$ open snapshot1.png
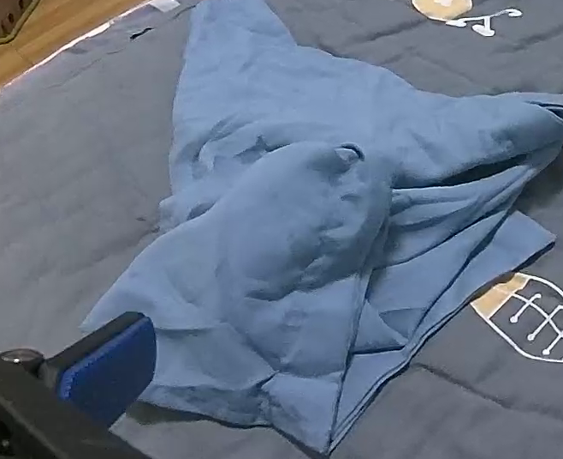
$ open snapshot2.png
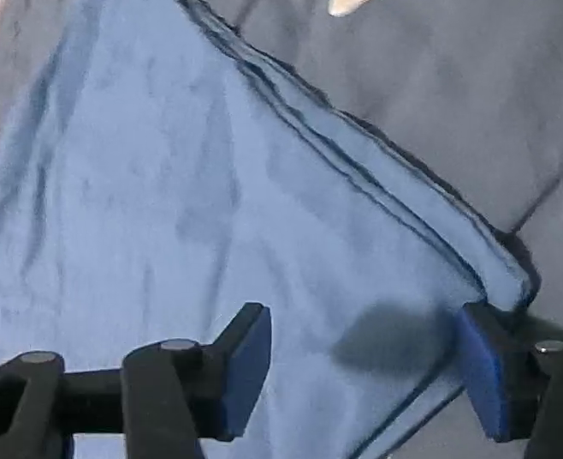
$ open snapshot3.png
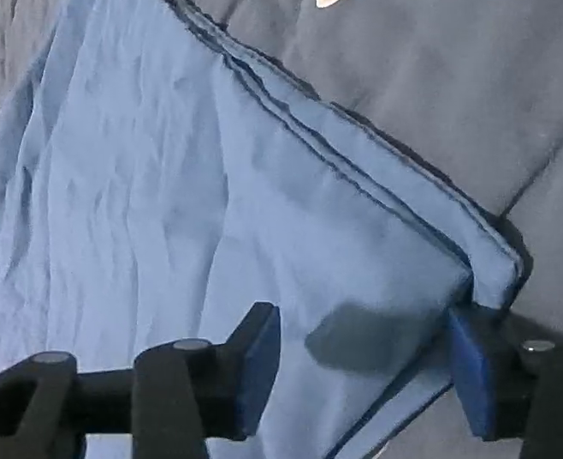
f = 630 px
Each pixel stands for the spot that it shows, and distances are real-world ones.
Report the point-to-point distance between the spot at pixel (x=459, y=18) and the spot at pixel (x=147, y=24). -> 22.2 centimetres
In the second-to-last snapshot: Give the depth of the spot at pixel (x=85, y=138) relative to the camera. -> 41.0 centimetres
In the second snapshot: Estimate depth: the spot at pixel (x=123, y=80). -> 37.4 centimetres
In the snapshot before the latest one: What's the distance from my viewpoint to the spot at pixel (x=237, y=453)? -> 20.7 centimetres
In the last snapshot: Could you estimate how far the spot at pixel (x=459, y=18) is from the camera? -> 16.8 centimetres
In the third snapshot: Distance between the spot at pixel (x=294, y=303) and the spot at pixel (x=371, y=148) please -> 5.1 centimetres
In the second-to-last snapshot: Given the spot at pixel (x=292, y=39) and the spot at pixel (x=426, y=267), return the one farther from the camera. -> the spot at pixel (x=292, y=39)
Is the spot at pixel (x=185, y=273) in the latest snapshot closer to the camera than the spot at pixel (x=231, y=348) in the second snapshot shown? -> no
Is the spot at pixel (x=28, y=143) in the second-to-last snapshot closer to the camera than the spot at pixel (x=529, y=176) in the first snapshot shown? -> no
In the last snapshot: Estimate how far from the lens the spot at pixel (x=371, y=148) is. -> 18.4 centimetres
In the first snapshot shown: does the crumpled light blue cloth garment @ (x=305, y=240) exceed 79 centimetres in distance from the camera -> no
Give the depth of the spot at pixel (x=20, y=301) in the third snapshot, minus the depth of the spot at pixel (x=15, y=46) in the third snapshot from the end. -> -111.5 centimetres
